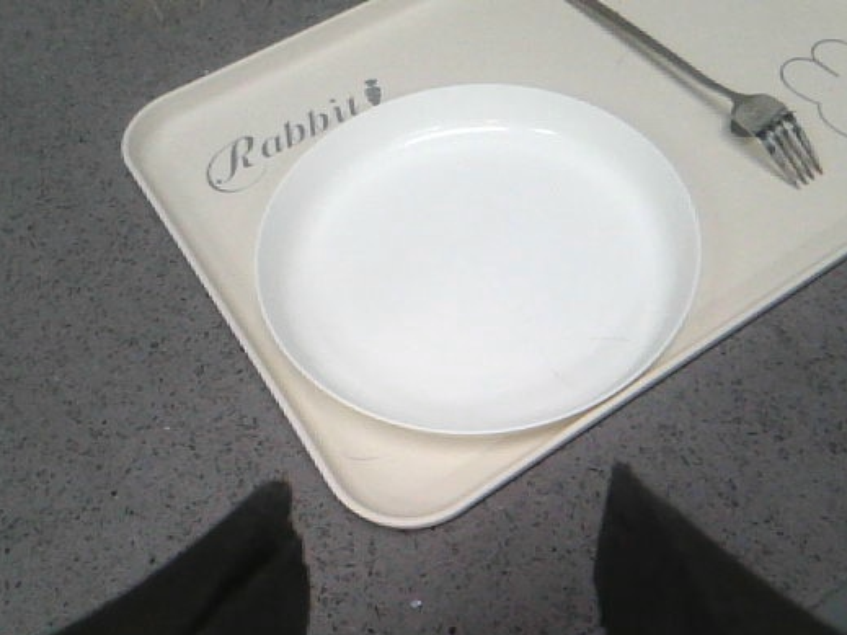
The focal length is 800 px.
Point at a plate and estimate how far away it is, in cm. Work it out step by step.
Location: (480, 252)
Edges: (257, 259), (699, 259)
Span in pixels = 699 - 257 = 442 px
Physical span ≈ 18.3 cm
Depth = focal length · physical span / span in pixels = 800 · 18.3 / 442 = 33.1 cm
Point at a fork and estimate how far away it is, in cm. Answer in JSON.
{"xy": [762, 118], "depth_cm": 36.6}
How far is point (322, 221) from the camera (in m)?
0.36
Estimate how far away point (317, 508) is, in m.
0.30
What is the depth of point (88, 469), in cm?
31.2
